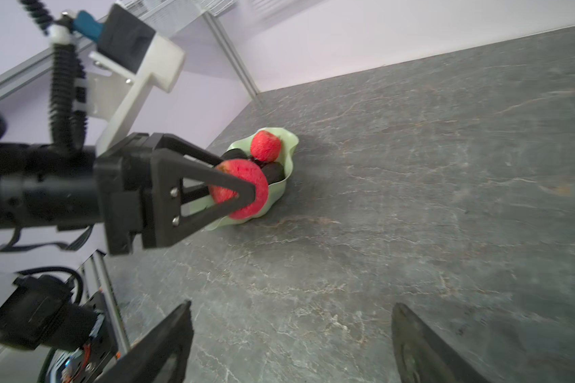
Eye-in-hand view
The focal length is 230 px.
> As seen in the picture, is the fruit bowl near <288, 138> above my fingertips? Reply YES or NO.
YES
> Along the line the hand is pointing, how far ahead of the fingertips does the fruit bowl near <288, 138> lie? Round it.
0.34m
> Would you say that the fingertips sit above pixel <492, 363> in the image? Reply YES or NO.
YES
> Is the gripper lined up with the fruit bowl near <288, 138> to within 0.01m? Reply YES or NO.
NO
